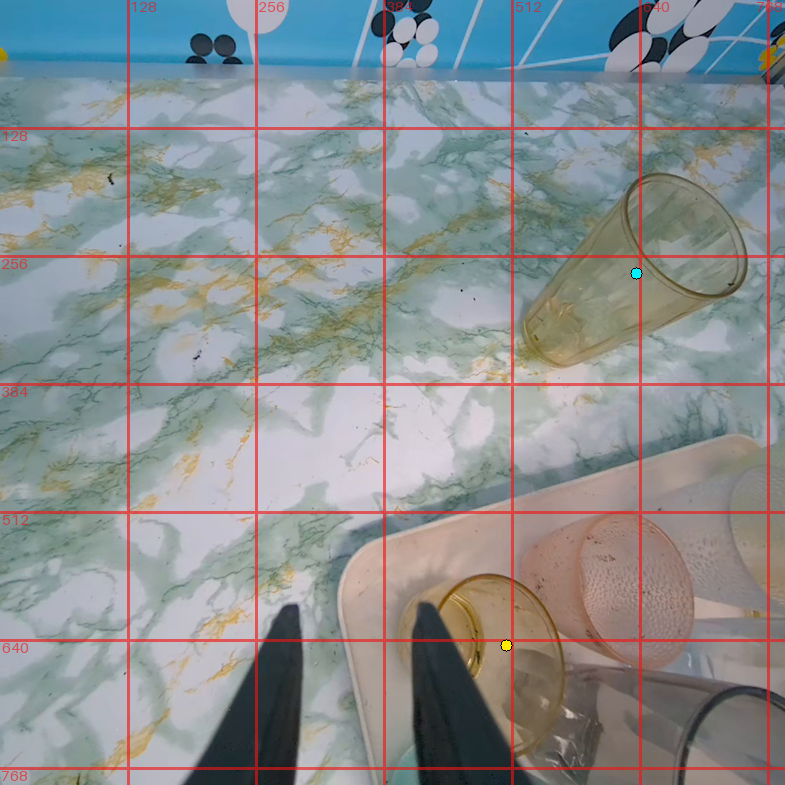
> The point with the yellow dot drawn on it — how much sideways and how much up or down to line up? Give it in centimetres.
Move the gripper 9.1 cm right and 17.9 cm down.
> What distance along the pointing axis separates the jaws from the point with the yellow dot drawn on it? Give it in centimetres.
11.5 cm or so.
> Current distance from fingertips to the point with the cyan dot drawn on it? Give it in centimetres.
26.2 cm in a straight line.
